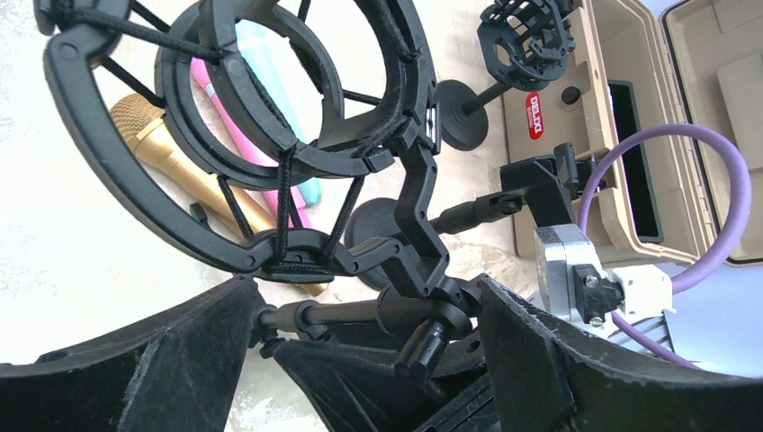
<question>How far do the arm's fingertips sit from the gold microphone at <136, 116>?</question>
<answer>The gold microphone at <136, 116> is 0.263 metres away.</answer>
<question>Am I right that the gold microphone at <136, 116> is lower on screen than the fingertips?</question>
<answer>No.</answer>
